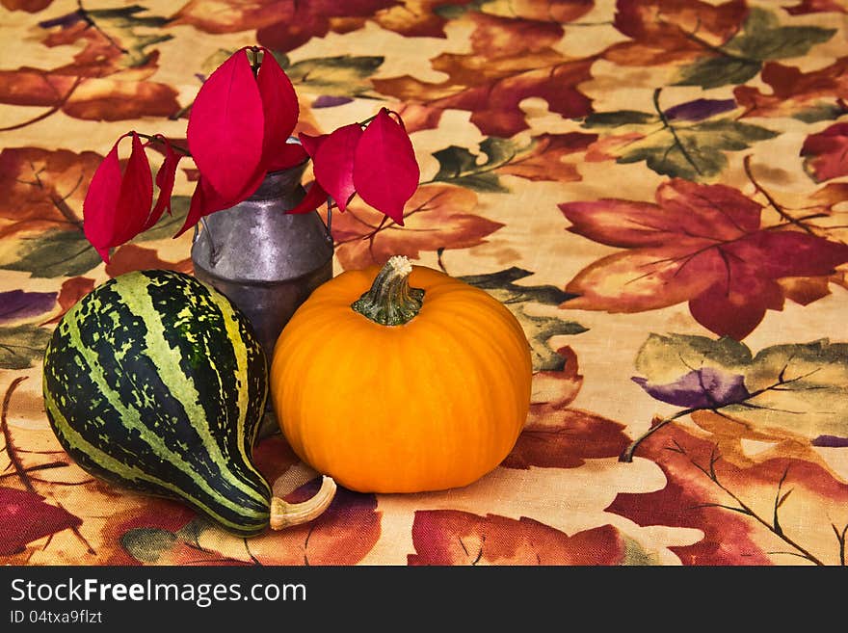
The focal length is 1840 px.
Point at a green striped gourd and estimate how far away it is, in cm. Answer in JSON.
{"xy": [168, 397], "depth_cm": 69.3}
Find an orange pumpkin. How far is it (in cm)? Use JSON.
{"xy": [401, 380], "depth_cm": 70.3}
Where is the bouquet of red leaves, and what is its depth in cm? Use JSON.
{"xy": [248, 153], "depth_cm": 69.4}
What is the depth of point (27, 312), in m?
0.877
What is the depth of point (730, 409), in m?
0.798
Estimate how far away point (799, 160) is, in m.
1.038
